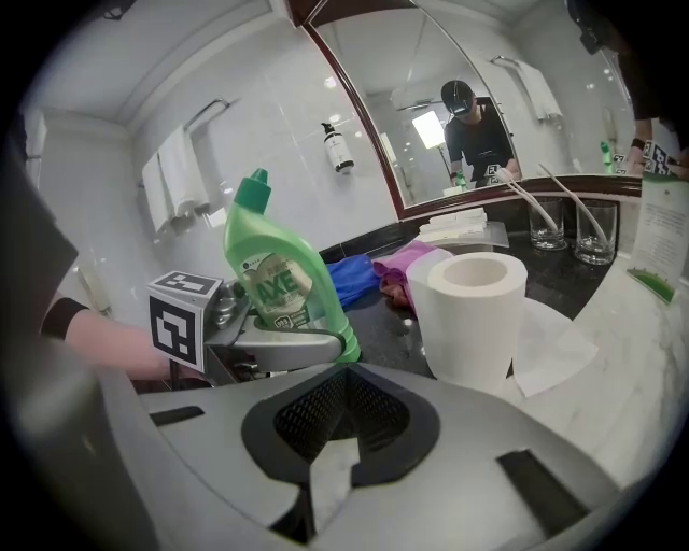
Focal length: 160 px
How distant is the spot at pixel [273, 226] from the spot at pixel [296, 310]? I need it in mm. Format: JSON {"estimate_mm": 80}
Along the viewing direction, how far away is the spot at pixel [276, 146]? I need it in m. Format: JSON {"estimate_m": 0.461}
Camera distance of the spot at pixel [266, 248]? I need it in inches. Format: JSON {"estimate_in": 5.1}
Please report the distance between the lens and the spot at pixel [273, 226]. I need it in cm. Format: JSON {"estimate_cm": 13.1}
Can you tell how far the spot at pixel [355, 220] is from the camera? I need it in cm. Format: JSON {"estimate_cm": 55.1}
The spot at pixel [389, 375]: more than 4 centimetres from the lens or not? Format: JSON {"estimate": true}
